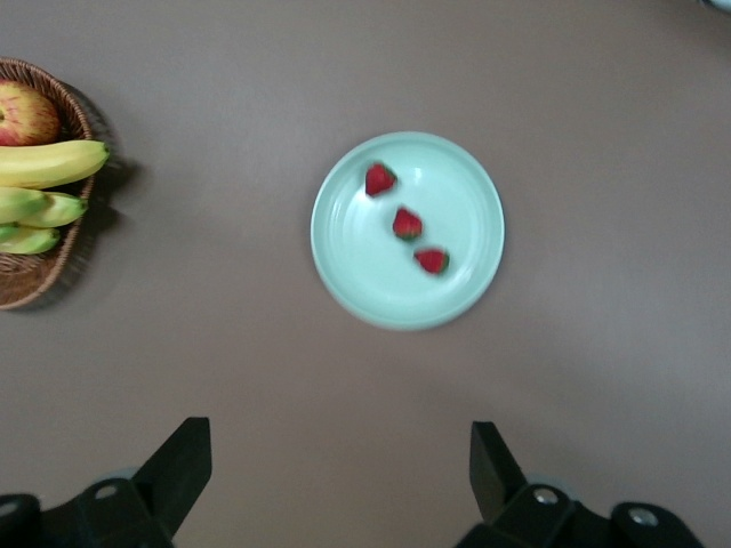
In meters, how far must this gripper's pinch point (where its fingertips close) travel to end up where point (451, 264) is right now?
0.33

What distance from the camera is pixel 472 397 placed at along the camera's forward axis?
0.49 meters

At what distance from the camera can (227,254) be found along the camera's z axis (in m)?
0.50

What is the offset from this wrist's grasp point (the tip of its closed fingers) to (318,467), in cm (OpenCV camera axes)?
(-4.9, 15.8, 35.0)

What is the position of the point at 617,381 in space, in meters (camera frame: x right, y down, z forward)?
(0.268, 0.111, 0.475)

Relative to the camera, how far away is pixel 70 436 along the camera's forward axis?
0.54m

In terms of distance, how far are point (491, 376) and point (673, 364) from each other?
0.19 m

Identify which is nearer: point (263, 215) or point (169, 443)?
point (169, 443)

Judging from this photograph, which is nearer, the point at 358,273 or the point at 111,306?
the point at 358,273

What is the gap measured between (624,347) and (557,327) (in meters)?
0.07

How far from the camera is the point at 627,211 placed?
1.503 ft

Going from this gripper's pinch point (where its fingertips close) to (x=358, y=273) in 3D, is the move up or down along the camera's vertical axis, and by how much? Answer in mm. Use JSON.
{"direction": "up", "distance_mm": 68}

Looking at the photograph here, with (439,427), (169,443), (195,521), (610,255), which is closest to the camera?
(169,443)

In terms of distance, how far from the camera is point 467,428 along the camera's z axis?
49.4 cm

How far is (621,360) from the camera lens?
472mm

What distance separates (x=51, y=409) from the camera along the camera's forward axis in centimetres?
54.1

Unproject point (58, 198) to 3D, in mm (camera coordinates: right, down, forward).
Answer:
(-318, -83, 450)

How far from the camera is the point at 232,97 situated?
1.586 ft

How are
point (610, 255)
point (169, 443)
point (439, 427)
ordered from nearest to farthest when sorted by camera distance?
point (169, 443)
point (610, 255)
point (439, 427)

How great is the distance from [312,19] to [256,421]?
45.1 cm

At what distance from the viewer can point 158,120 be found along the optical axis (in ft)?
1.62

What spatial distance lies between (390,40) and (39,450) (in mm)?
642

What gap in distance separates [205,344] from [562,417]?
0.41 metres

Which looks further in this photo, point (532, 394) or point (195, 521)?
point (195, 521)

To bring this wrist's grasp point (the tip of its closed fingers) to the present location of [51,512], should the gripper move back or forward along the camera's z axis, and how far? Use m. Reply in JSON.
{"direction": "back", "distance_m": 0.059}

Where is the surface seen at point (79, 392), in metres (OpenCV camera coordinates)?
(-0.354, 0.138, 0.536)

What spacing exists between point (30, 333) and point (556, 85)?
2.191 feet
